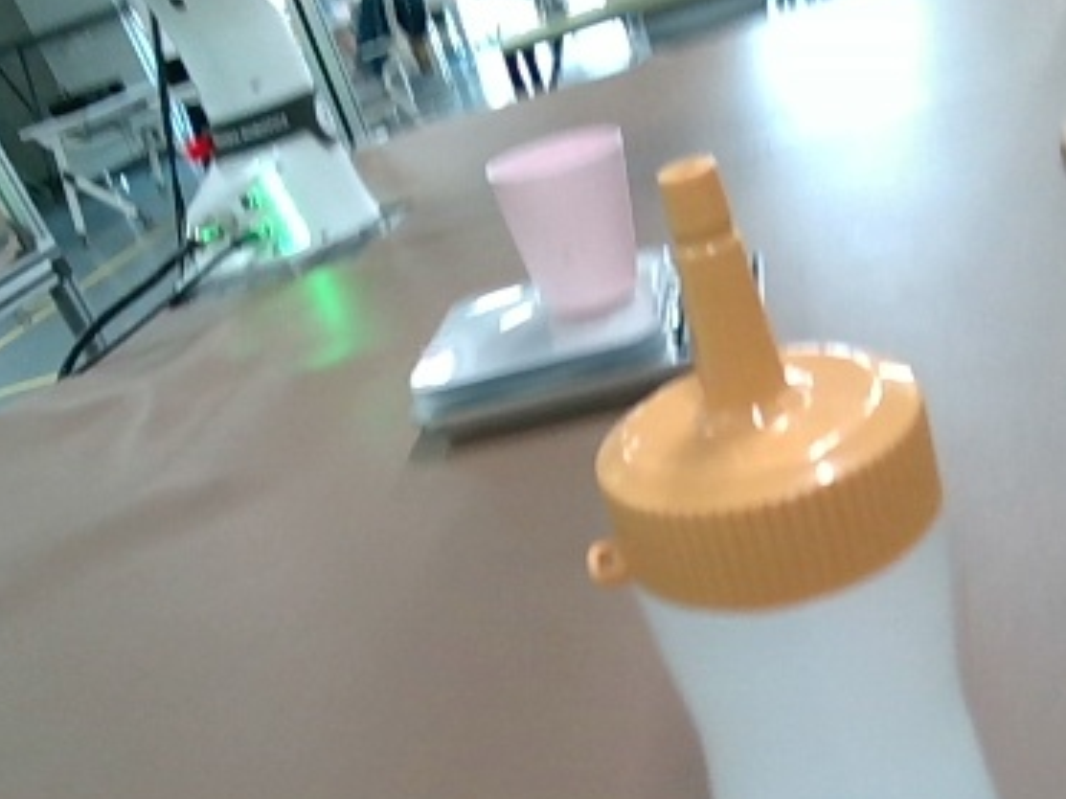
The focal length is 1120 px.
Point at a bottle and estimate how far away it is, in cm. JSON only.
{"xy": [771, 484], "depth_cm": 15.5}
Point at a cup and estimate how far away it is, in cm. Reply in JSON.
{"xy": [561, 188], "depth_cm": 57.4}
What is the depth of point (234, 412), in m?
0.77
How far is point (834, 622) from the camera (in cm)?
16.2
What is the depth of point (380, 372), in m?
0.75
